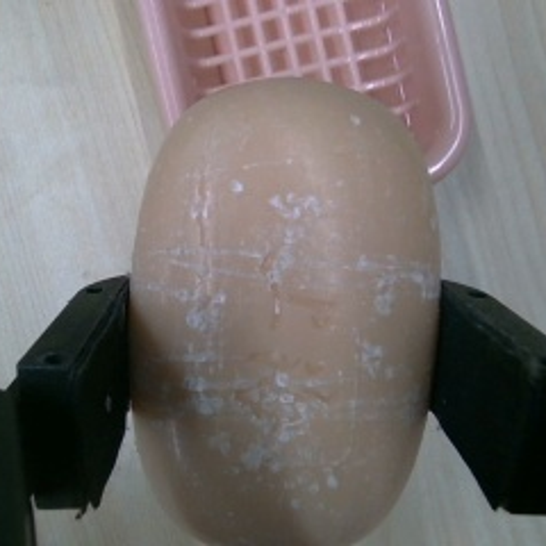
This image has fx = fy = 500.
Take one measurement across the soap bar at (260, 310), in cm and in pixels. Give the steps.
Actual span ≈ 5.2 cm
Edge pixels: (130, 310), (435, 310)
Span in the image = 435 - 130 = 305 px
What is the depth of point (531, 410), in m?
0.066
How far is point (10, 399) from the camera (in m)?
0.067
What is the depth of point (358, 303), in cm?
7.7
